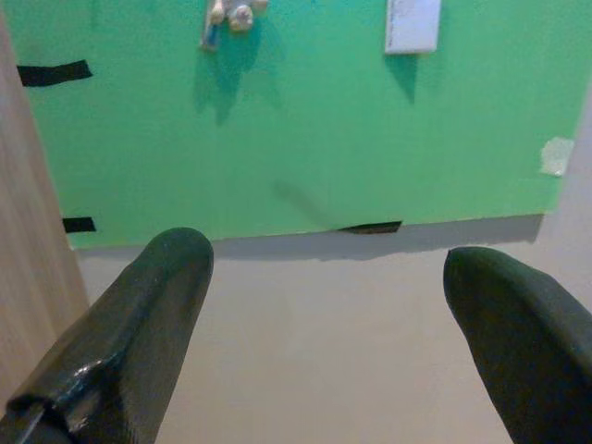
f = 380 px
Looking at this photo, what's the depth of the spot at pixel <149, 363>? Looks like 2.6 in.
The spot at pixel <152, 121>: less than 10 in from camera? No.
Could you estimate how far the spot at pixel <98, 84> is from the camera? Depth: 14.2 in.
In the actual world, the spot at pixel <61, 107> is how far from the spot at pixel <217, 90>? roughly 5.9 in
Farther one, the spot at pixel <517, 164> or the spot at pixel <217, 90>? That's the spot at pixel <517, 164>.
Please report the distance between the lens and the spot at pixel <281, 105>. That's 15.8 in.
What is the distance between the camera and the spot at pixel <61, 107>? I'd say 14.3 in.
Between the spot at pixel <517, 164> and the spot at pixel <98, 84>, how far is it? Straight line: 19.3 in.
